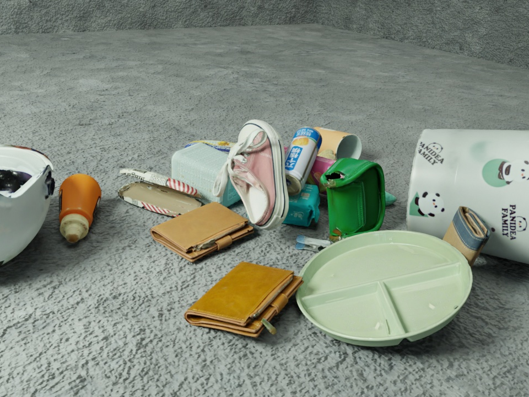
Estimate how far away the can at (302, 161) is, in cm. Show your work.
Edges: (313, 127), (288, 194)
True span ≈ 12.6 cm
Apparent span = √((313 - 288)² + (194 - 127)²) = 72 px
Focal length ≈ 510 px
Depth = focal length · true span / apparent span = 510 · 12.6 / 72 = 89.2 cm
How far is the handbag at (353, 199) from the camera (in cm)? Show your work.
Edges: (346, 158), (346, 237)
True span ≈ 13.2 cm
Apparent span = 237 - 158 = 79 px
Depth = focal length · true span / apparent span = 510 · 13.2 / 79 = 85.2 cm
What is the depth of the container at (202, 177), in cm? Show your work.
Edges: (172, 155), (239, 200)
True span ≈ 14.9 cm
Apparent span = √((239 - 172)² + (200 - 155)²) = 81 px
Depth = focal length · true span / apparent span = 510 · 14.9 / 81 = 93.8 cm
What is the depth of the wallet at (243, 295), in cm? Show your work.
Edges: (185, 318), (301, 278)
True span ≈ 15.9 cm
Apparent span = √((301 - 185)² + (318 - 278)²) = 123 px
Depth = focal length · true span / apparent span = 510 · 15.9 / 123 = 65.9 cm
